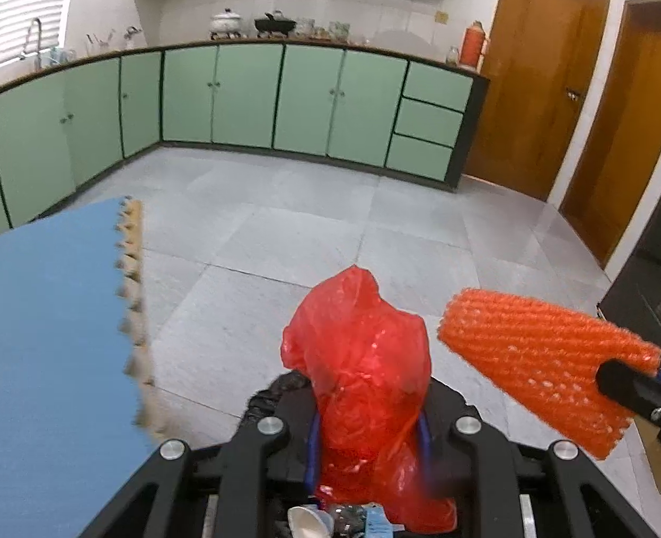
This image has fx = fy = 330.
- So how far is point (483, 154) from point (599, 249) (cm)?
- About 112.6 cm apart.
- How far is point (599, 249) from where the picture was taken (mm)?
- I'd estimate 1580 mm.
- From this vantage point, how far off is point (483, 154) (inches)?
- 86.0 in, roughly.
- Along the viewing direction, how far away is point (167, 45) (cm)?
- Somewhere near 165.7 cm.
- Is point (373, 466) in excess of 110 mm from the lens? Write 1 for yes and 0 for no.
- 0
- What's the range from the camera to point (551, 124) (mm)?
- Its depth is about 1906 mm.
